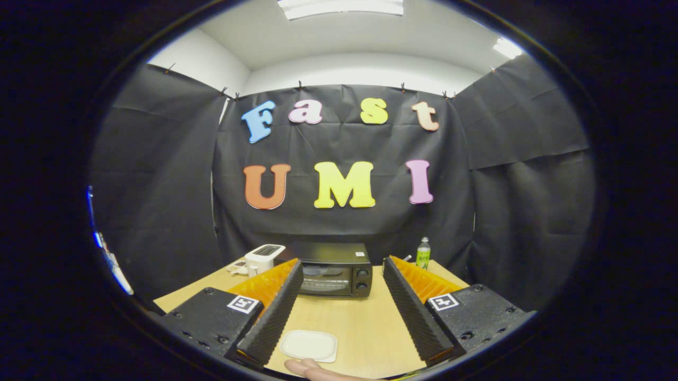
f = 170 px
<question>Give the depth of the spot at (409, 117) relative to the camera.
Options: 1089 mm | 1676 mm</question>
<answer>1089 mm</answer>
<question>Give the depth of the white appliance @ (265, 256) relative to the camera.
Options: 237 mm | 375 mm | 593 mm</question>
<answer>593 mm</answer>
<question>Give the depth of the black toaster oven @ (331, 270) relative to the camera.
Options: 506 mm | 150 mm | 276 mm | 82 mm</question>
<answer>506 mm</answer>
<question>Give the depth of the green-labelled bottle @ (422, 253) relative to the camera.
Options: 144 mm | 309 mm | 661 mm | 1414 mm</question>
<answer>661 mm</answer>
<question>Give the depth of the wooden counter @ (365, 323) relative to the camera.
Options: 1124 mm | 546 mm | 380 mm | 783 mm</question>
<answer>380 mm</answer>
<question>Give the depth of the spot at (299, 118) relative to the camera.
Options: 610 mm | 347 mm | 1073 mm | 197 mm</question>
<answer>1073 mm</answer>
